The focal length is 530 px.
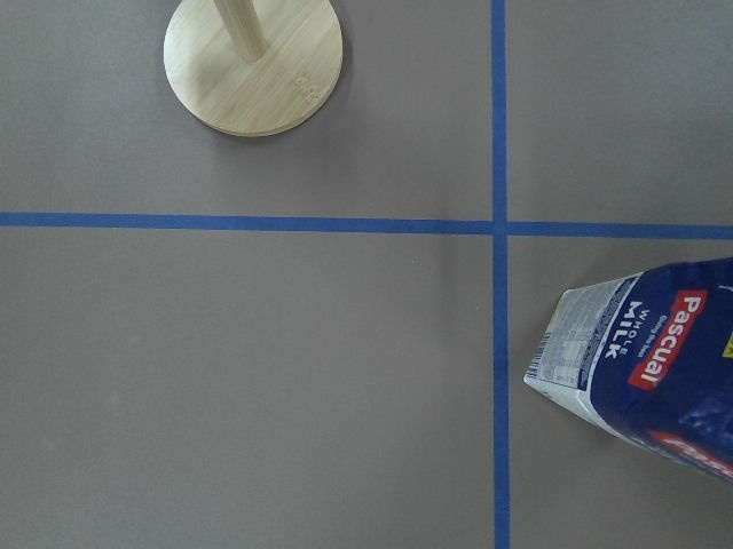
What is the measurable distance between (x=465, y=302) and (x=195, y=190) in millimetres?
204

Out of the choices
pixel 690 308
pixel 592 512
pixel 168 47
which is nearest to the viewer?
pixel 690 308

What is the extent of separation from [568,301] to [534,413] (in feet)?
0.258

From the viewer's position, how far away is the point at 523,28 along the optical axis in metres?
0.385

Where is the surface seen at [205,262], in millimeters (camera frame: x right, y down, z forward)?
(-112, -11, 369)

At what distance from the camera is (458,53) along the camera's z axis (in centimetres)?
38.3

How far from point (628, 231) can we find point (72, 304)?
386 millimetres

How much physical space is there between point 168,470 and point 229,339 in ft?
0.311

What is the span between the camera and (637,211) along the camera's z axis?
1.208ft

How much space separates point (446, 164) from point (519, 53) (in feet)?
0.323

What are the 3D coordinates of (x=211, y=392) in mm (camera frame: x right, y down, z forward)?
(-105, 78, 359)

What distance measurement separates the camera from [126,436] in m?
0.357

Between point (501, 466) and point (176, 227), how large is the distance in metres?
0.273

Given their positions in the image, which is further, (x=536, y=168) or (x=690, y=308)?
(x=536, y=168)

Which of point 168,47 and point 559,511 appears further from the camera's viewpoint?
point 168,47

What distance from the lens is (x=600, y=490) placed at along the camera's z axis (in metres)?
0.348

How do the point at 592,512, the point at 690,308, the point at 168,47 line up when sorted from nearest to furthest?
the point at 690,308 → the point at 592,512 → the point at 168,47

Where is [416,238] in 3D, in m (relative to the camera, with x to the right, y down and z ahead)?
(0.034, -0.027, 0.369)

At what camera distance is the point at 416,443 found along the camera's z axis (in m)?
0.353

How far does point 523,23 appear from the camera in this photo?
1.264ft

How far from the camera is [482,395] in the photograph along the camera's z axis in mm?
356

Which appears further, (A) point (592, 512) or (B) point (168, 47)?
(B) point (168, 47)

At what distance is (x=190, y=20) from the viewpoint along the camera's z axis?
0.377m
